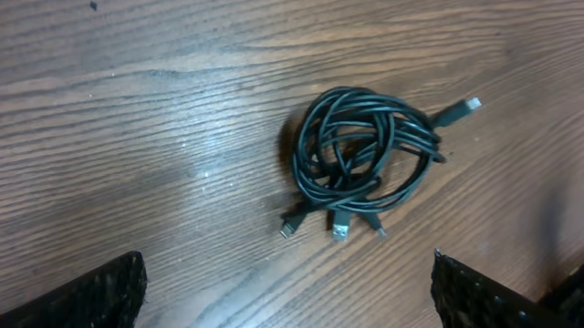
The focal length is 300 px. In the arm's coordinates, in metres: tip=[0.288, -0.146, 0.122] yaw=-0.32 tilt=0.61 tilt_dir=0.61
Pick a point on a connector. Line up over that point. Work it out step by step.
Connector: at (454, 112)
Where the gripper would land: (221, 213)
Offset right in the picture: about 0.171 m
Offset up in the picture: about 0.080 m
Picture right, in the arm's axes = (cos(yaw), sin(yaw)) = (cos(-0.32), sin(-0.32)) = (0.949, -0.315)
Picture up, in the arm's axes = (-sin(yaw), cos(yaw)) = (0.315, 0.949)
Move = offset right * picture right + offset up * picture up = 0.171 * (0.949, -0.315) + 0.080 * (0.315, 0.949) = (0.187, 0.022) m
Goal = tip + move = (0.288, -0.146) + (0.187, 0.022) = (0.475, -0.124) m
Length of the move = sqrt(0.187^2 + 0.022^2) = 0.188 m
Already lined up (within 0.02 m)? 0.188 >= 0.02, so no
